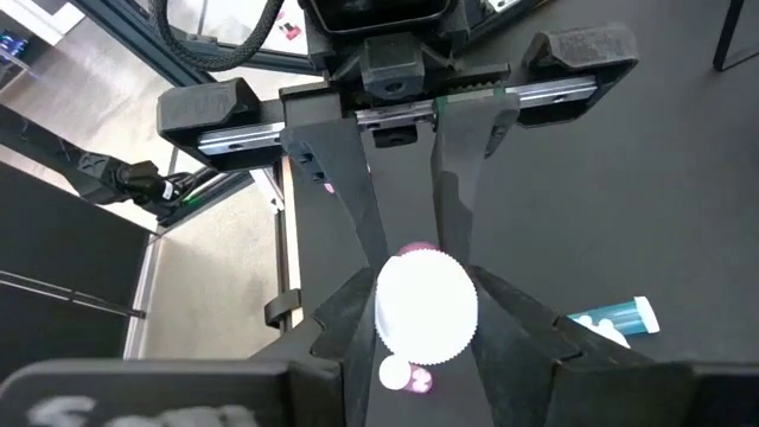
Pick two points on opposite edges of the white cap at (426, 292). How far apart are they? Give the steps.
True span ≈ 2.6 cm
Edge pixels: (426, 249), (426, 364)
Span in pixels = 364 - 249 = 115 px
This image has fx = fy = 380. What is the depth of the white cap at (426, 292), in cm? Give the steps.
Depth = focal length × true span / span in pixels = 380 × 2.6 / 115 = 8.6 cm
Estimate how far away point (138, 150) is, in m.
2.987
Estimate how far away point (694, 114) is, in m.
0.353
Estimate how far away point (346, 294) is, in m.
0.084
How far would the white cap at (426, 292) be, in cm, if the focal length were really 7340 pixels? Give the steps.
Depth = focal length × true span / span in pixels = 7340 × 2.6 / 115 = 165.9 cm
